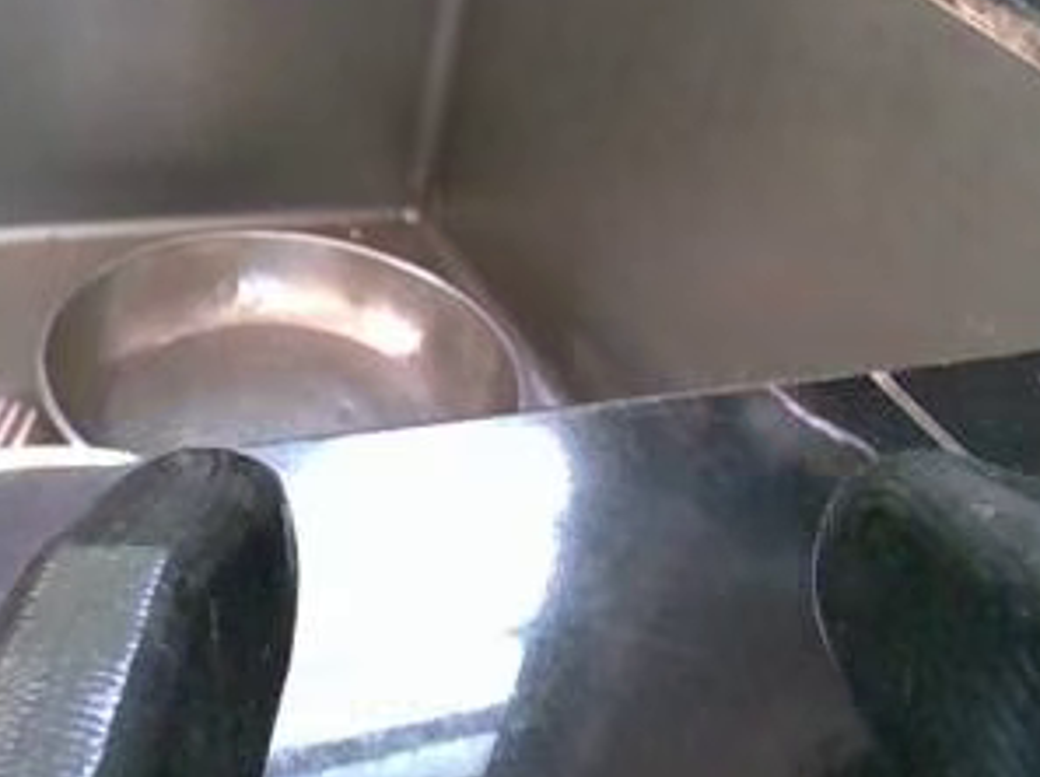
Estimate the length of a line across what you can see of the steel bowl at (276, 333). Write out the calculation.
True size ≈ 16.8 cm
Endpoints: (43, 357), (485, 312)
Apparent size = sqrt((485 - 43)^2 + (357 - 312)^2) = 444 px
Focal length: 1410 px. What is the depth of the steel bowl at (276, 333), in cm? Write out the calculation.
Distance from the camera = focal length * true size / apparent size = 1410 * 16.8 / 444 = 53.4 cm
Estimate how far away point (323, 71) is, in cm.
59.9
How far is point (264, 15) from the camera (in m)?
0.57
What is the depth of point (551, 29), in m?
0.54
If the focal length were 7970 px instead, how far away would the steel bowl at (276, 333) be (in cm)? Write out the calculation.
Distance from the camera = focal length * true size / apparent size = 7970 * 16.8 / 444 = 301.6 cm
